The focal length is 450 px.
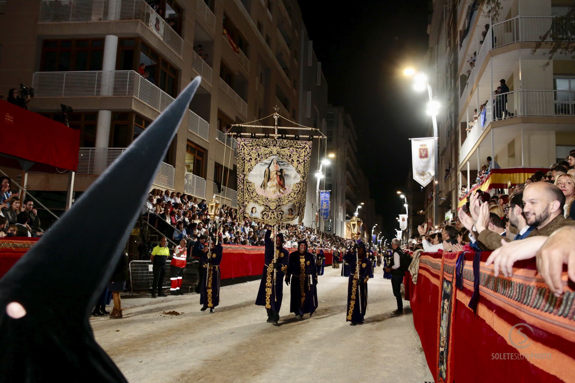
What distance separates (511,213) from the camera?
458 centimetres

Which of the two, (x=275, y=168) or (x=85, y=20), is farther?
(x=85, y=20)

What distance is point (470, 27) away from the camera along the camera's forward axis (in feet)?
81.5

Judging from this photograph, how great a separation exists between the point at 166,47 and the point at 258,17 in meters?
16.8

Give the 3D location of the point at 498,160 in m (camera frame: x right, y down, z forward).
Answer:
(11.16, -1.66, 23.61)

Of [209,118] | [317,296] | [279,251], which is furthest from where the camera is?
[209,118]

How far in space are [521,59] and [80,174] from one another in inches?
748

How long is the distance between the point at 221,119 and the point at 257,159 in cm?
1811

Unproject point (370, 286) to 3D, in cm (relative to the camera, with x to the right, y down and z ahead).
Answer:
(391, 451, 2109)

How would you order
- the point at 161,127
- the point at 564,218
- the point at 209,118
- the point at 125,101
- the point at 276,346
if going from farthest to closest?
1. the point at 209,118
2. the point at 125,101
3. the point at 276,346
4. the point at 564,218
5. the point at 161,127

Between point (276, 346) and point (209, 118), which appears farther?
point (209, 118)

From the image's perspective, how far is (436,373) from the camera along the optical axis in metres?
5.11

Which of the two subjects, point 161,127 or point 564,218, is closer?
point 161,127

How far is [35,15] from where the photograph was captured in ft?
68.1

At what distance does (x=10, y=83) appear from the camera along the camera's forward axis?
2056 centimetres

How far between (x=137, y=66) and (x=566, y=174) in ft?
62.3

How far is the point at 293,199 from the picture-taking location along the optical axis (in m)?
13.0

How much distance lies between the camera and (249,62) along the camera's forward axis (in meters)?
34.8

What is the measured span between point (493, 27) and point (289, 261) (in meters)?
14.1

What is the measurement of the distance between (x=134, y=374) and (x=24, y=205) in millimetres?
8825

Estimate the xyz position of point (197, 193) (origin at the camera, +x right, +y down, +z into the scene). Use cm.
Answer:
(-522, 10, 2589)

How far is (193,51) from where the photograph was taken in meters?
25.5

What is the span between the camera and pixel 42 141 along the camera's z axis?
1216 centimetres
